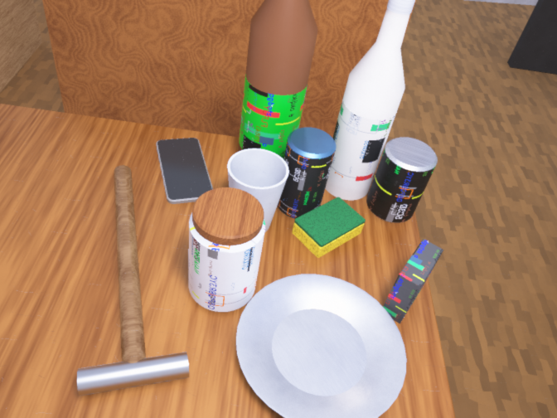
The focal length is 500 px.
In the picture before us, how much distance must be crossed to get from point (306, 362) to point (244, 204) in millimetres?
192

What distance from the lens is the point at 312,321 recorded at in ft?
1.989

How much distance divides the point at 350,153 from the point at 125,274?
347 mm

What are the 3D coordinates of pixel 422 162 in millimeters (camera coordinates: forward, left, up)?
(684, -195, 63)

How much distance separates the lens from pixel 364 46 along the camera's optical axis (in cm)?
104.3

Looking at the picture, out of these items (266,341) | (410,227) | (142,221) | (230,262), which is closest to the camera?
(230,262)

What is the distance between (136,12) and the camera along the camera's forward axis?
3.341 feet

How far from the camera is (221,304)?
585 millimetres

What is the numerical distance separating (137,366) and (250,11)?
74.9 centimetres

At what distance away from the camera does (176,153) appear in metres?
0.785

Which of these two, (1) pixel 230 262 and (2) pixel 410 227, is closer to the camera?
(1) pixel 230 262

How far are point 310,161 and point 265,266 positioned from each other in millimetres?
150

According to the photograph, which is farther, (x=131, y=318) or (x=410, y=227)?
(x=410, y=227)

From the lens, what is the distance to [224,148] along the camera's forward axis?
82.3 cm

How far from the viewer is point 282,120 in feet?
2.310

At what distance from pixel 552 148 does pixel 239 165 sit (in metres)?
2.104

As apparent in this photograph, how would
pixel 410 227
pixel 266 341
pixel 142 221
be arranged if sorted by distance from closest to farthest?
pixel 266 341
pixel 142 221
pixel 410 227

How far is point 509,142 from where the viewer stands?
7.530 ft

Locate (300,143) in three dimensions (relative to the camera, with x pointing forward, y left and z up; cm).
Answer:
(65.7, -2.9, 8.5)

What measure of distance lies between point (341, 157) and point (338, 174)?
30mm

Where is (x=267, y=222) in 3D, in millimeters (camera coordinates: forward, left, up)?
(685, 15, -19)

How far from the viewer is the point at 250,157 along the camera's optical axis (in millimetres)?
675
